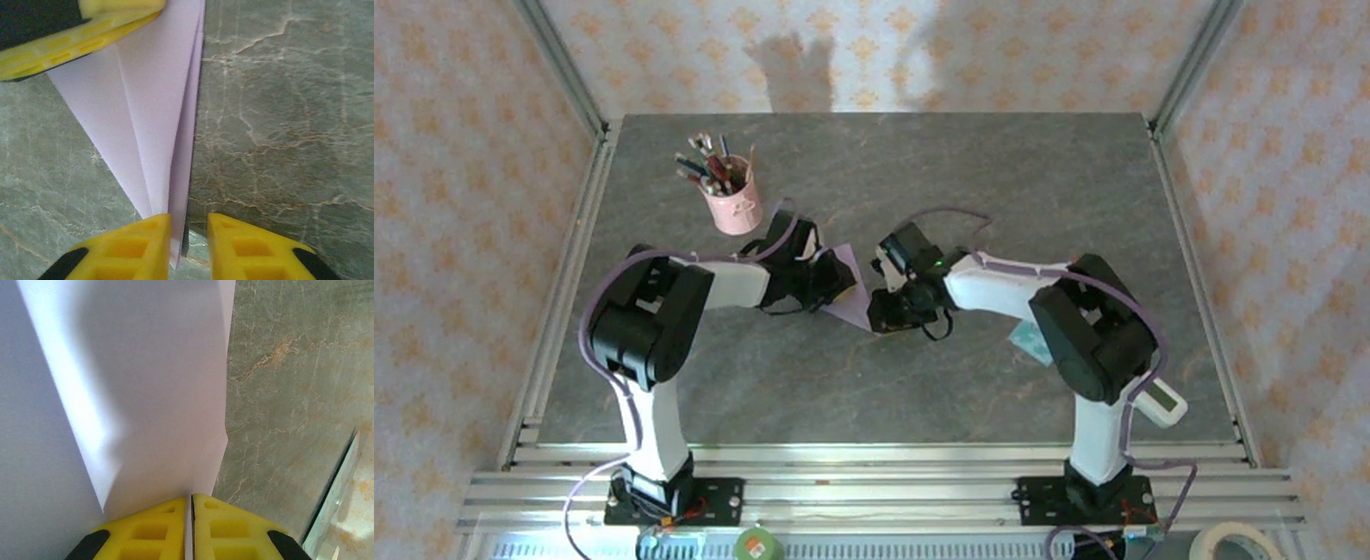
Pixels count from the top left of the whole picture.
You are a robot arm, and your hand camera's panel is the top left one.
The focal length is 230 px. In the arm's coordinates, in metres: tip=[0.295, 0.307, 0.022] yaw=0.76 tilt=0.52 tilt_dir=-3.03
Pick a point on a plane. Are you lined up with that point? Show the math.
Plane: pixel (151, 116)
Going straight down, the gripper lands at: (193, 220)
Gap right in the picture ≈ -0.018 m
Gap up in the picture ≈ 0.043 m
Picture right, in the arm's axes = (cos(yaw), sin(yaw)) = (cos(0.76), sin(0.76)) = (0.725, 0.689)
Picture up, in the arm's axes = (-sin(yaw), cos(yaw)) = (-0.689, 0.725)
Move = gap right · picture right + gap up · picture up = -0.018 · (0.725, 0.689) + 0.043 · (-0.689, 0.725) = (-0.043, 0.019) m
Target = tip + move = (0.295, 0.307) + (-0.043, 0.019) = (0.252, 0.326) m
Length of the move = √((-0.043)² + 0.019²) = 0.047 m
Lined up (within 0.02 m)? 0.047 ≥ 0.02, so no
